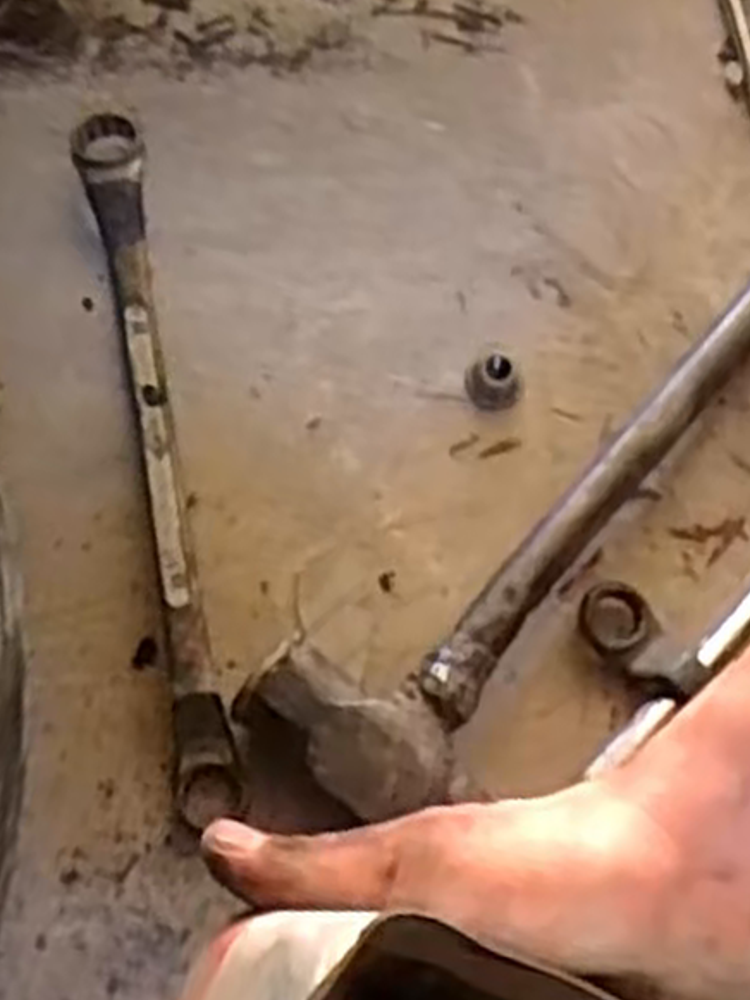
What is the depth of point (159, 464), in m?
0.536
